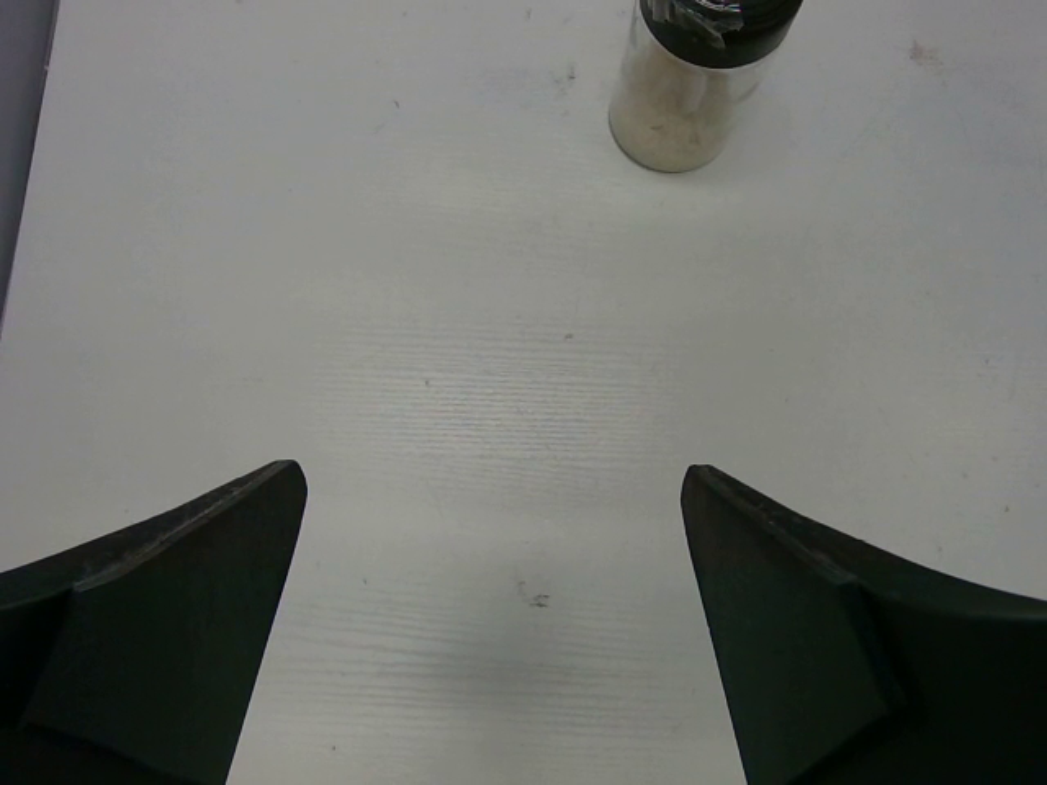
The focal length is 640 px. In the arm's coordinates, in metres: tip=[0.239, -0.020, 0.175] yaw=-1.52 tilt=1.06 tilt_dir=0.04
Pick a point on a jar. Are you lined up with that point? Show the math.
Jar: at (696, 61)
Where the gripper would land if lowered vertically: (500, 498)
Offset right in the image ≈ 0.076 m
Offset up in the image ≈ 0.165 m
Image right, in the arm's axes = (cos(yaw), sin(yaw)) = (cos(-1.52), sin(-1.52)) = (0.051, -0.999)
Image up, in the arm's axes = (-sin(yaw), cos(yaw)) = (0.999, 0.051)
Move = offset right * image right + offset up * image up = 0.076 * (0.051, -0.999) + 0.165 * (0.999, 0.051) = (0.169, -0.068) m
Goal = tip + move = (0.239, -0.020) + (0.169, -0.068) = (0.408, -0.088) m
Distance to move = sqrt(0.169^2 + (-0.068)^2) = 0.182 m
Lined up (within 0.02 m)? 0.182 >= 0.02, so no
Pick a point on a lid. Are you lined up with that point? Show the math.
Lid: at (714, 33)
Where the gripper would land if lowered vertically: (500, 498)
Offset right in the image ≈ 0.079 m
Offset up in the image ≈ 0.166 m
Image right, in the arm's axes = (cos(yaw), sin(yaw)) = (cos(-1.52), sin(-1.52)) = (0.051, -0.999)
Image up, in the arm's axes = (-sin(yaw), cos(yaw)) = (0.999, 0.051)
Move = offset right * image right + offset up * image up = 0.079 * (0.051, -0.999) + 0.166 * (0.999, 0.051) = (0.170, -0.070) m
Goal = tip + move = (0.239, -0.020) + (0.170, -0.070) = (0.409, -0.090) m
Distance to move = sqrt(0.170^2 + (-0.070)^2) = 0.184 m
Lined up (within 0.02 m)? 0.184 >= 0.02, so no
